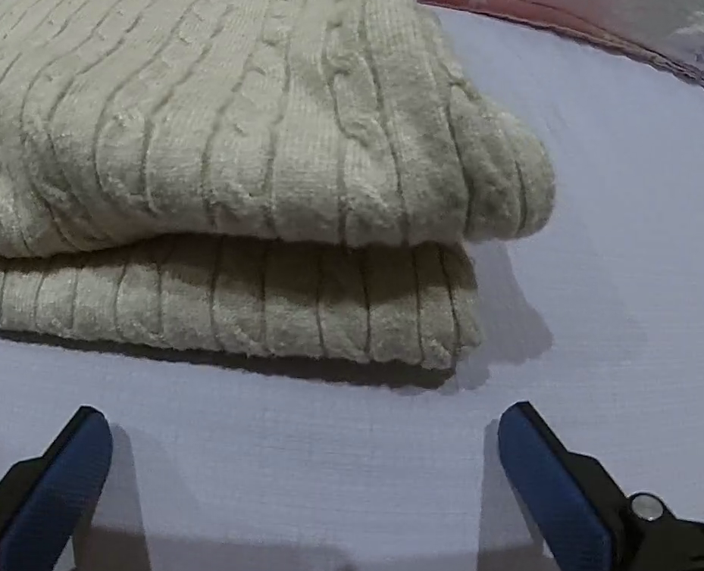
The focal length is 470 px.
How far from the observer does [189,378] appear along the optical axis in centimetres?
11.7

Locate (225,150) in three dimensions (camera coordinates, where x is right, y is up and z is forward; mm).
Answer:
(-25, 27, 88)

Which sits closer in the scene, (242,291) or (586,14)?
(242,291)

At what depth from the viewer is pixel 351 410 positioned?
0.379 feet

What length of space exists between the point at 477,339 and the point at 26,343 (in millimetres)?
129

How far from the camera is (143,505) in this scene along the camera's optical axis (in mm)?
95

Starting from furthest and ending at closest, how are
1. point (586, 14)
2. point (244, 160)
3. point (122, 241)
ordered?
point (586, 14), point (122, 241), point (244, 160)

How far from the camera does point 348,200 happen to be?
0.088m

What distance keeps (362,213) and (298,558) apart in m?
0.076

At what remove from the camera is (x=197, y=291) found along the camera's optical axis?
0.362 ft

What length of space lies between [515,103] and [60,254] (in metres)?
0.206

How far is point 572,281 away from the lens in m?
0.148

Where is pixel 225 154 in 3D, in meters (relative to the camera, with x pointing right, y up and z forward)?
(-0.025, 0.026, 0.088)

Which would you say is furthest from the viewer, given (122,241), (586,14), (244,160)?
(586,14)

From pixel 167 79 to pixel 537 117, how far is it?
0.174 meters

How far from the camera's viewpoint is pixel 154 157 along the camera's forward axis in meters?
0.088

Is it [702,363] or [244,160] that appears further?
[702,363]

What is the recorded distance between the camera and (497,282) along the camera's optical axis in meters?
0.145

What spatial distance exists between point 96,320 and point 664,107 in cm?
32.8

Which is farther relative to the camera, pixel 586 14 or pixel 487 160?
pixel 586 14

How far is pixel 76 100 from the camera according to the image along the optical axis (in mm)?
91

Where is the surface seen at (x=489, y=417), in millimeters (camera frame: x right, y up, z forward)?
(37, -35, 117)

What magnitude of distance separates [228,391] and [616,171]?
0.191 meters
